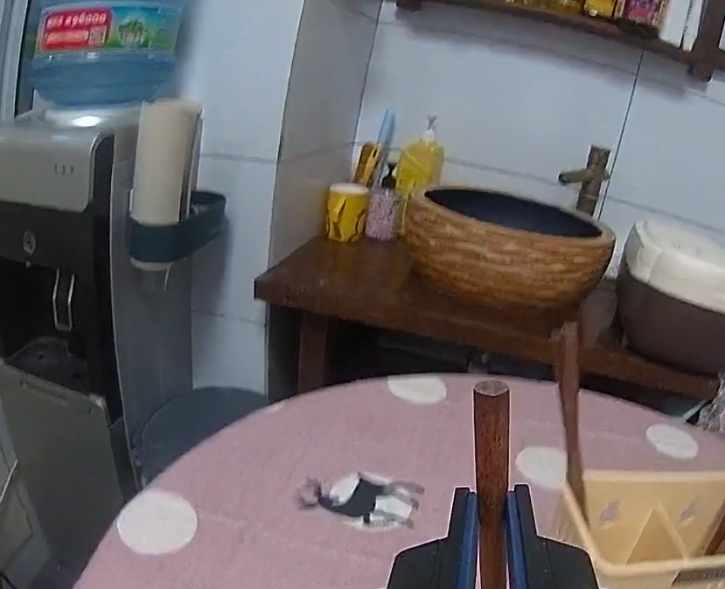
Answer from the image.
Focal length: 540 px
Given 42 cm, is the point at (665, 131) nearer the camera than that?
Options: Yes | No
No

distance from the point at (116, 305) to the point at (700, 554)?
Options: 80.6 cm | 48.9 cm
80.6 cm

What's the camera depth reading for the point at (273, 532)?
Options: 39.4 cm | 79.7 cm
39.4 cm

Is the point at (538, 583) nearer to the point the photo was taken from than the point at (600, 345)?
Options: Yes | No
Yes

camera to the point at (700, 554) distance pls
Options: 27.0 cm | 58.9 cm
27.0 cm

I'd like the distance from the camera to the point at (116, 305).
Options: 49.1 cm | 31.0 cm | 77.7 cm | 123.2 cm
77.7 cm

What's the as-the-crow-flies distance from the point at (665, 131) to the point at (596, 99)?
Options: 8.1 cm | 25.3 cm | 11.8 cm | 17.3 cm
17.3 cm

